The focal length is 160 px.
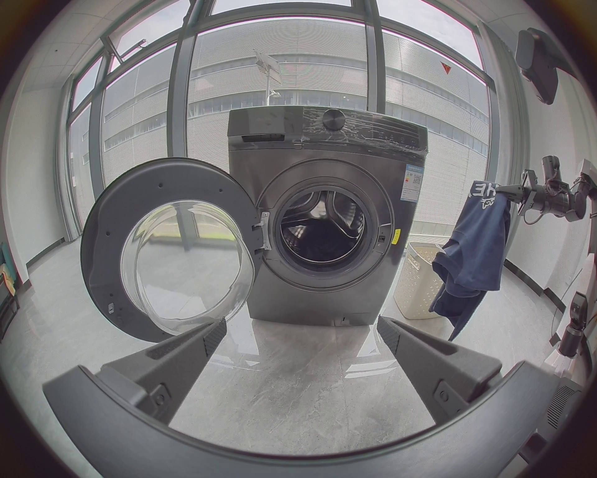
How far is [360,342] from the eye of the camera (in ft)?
1.996

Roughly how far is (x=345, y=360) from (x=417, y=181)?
0.692 m

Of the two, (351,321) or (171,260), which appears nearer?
(171,260)

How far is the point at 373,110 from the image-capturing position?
82.6 cm

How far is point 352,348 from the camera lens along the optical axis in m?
0.582

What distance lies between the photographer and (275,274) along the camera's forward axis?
1.871 ft

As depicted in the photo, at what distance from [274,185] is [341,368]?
2.273 ft

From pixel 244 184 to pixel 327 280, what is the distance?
1.398 ft

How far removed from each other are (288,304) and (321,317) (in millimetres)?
159

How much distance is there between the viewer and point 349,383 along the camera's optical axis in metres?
0.448

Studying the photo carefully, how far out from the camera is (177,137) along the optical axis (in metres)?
0.917

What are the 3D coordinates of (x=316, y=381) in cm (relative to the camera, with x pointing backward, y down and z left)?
(-46.3, 51.3, -6.6)

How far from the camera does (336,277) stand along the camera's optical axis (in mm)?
562

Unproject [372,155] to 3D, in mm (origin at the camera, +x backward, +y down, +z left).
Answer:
(-384, -226, -201)

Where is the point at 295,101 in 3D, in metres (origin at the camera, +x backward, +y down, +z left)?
(-0.909, -0.952, 0.020)

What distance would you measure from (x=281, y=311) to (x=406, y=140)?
29.57 inches

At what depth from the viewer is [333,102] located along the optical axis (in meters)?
0.899

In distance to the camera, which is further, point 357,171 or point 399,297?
point 399,297

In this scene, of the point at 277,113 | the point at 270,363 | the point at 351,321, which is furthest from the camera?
the point at 351,321

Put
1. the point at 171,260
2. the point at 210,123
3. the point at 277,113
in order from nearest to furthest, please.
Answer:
the point at 171,260 < the point at 277,113 < the point at 210,123

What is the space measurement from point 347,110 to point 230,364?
3.020ft

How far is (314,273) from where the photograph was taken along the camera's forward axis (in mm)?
566

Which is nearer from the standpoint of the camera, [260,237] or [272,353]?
[260,237]
